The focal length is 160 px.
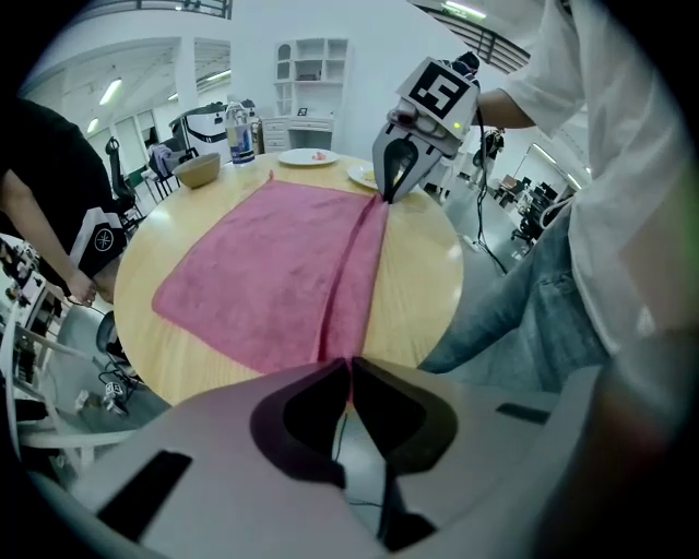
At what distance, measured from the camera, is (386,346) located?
0.13 m

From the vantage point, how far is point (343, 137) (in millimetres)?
2058

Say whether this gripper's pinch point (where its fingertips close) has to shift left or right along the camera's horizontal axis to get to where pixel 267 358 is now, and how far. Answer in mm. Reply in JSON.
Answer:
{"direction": "left", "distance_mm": 71}

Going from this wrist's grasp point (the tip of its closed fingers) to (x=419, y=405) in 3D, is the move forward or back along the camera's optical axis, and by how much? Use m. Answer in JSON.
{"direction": "back", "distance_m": 0.061}

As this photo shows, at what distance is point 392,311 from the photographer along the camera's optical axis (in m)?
0.15

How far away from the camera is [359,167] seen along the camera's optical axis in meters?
0.35

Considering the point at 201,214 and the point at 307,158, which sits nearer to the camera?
the point at 201,214

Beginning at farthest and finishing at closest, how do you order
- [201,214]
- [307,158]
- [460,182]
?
1. [460,182]
2. [307,158]
3. [201,214]

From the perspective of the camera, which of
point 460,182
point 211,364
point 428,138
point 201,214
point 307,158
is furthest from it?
point 460,182

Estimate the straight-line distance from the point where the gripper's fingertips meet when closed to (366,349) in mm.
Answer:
23

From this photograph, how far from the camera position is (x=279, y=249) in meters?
0.18

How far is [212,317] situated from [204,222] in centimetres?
16.7

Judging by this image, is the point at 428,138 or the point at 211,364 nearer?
the point at 211,364

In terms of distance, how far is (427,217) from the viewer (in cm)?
26.0

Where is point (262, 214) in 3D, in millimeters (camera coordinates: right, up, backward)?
(-121, 92, -212)

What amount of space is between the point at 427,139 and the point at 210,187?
0.40m

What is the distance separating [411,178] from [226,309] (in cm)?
27.3

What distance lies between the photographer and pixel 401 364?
0.405 feet

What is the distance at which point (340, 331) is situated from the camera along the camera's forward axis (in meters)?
0.14

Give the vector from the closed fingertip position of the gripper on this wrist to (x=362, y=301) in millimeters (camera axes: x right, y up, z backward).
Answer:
(6, 32, -42)

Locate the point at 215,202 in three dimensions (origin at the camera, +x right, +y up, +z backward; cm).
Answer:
(-22.8, 13.2, -22.5)

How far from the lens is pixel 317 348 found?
13.3cm

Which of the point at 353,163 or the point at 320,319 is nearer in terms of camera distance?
the point at 320,319

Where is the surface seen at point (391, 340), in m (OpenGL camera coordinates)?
(0.038, -0.053, -0.135)

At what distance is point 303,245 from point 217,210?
0.571 feet

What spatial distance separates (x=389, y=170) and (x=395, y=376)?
0.860ft

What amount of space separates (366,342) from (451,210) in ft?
8.78
